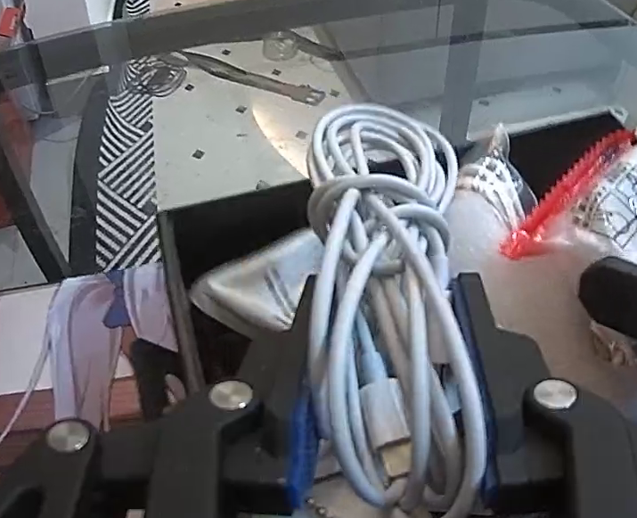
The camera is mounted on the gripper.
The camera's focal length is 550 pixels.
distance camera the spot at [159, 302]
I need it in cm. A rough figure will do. 23cm
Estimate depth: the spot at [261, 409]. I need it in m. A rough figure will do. 0.09m
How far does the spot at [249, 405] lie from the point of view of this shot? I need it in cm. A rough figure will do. 9cm
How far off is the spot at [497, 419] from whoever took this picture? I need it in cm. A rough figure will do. 8cm
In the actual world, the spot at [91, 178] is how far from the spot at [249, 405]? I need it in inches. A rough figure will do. 10in
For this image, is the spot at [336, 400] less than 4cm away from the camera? no
